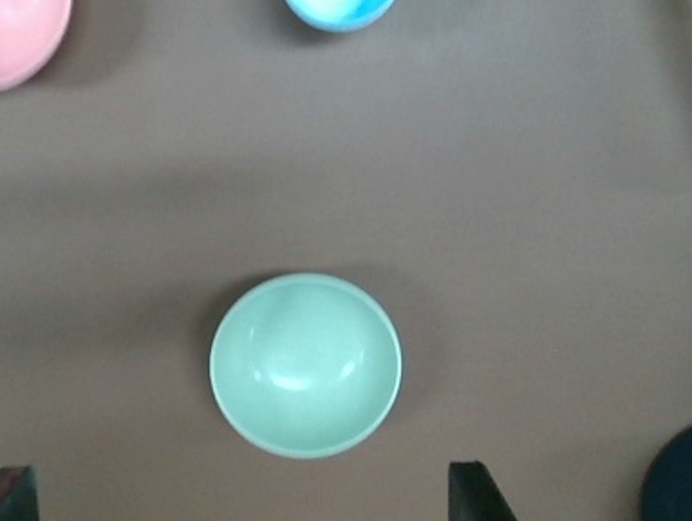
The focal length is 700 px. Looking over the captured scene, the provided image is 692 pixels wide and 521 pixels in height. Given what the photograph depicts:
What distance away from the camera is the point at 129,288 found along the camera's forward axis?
0.528m

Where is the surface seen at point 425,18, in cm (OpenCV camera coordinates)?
(5.6, -17.2, 49.5)

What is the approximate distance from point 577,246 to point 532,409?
5.37 inches

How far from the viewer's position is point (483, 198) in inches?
20.93

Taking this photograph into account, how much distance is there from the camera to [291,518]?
589mm

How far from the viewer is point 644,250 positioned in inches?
21.72

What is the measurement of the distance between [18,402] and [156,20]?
31.7cm

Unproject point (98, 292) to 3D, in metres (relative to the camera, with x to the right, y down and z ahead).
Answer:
(-0.191, 0.024, 0.527)

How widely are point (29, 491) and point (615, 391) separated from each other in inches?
20.50

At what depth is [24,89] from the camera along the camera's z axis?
0.484m

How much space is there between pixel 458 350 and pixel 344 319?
0.310 feet

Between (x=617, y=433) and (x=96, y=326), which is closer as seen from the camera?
(x=96, y=326)

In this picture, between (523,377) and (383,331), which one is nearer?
(383,331)

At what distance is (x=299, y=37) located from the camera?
491 millimetres

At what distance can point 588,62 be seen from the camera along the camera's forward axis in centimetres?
51.2

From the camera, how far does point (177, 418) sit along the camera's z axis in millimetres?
559

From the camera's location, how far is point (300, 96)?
19.76 inches

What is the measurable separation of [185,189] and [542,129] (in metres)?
0.268

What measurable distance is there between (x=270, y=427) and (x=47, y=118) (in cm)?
28.2

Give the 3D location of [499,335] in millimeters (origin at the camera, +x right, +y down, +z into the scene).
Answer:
(119, 58, 561)

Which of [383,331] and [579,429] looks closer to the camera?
[383,331]

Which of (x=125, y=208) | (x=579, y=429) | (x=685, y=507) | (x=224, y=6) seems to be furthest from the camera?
(x=579, y=429)

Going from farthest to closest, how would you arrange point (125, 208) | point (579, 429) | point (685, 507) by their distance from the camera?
1. point (579, 429)
2. point (685, 507)
3. point (125, 208)
